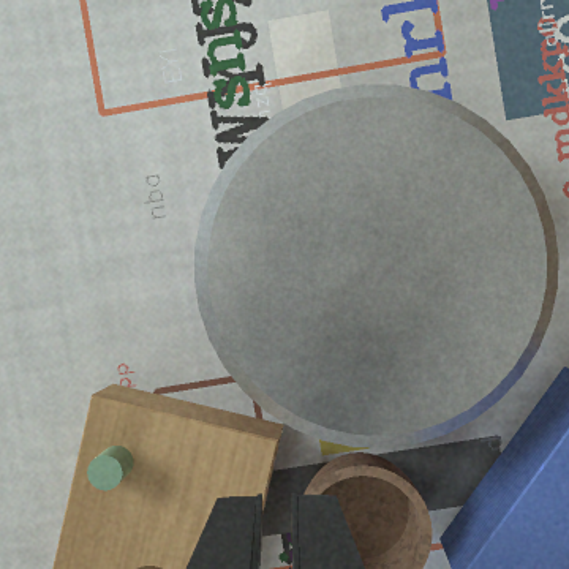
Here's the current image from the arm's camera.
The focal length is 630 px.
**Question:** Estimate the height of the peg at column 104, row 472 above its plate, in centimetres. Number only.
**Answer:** 0.9

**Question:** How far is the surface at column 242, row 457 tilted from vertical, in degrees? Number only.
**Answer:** 90

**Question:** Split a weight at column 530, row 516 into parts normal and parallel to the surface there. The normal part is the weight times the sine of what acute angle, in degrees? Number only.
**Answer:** 90

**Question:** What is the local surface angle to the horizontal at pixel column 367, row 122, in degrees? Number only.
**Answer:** 0

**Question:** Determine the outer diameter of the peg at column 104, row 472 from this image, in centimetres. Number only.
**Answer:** 0.9

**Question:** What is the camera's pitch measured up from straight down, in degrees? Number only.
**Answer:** 5

